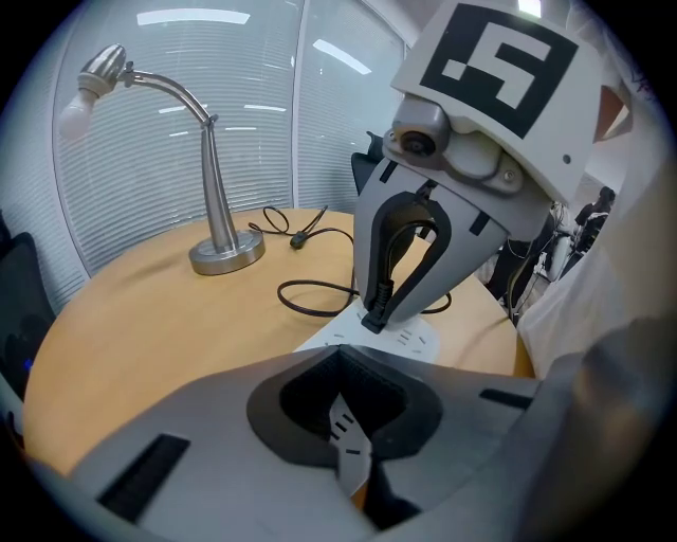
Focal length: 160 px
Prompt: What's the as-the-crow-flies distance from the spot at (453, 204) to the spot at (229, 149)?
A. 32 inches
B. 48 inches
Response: A

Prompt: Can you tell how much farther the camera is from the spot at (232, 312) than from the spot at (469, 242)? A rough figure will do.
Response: 3 inches.

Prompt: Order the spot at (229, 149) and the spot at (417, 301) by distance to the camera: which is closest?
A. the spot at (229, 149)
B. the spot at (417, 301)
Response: B

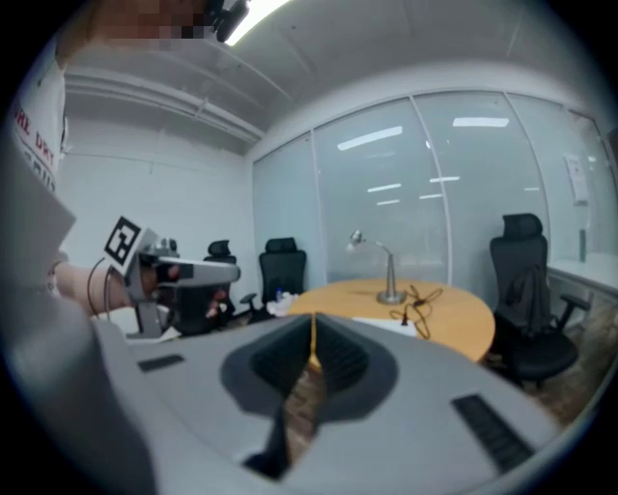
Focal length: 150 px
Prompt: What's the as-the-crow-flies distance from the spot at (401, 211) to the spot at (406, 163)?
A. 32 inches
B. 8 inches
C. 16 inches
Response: C

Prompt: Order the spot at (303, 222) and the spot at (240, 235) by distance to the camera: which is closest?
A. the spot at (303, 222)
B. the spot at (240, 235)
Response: A

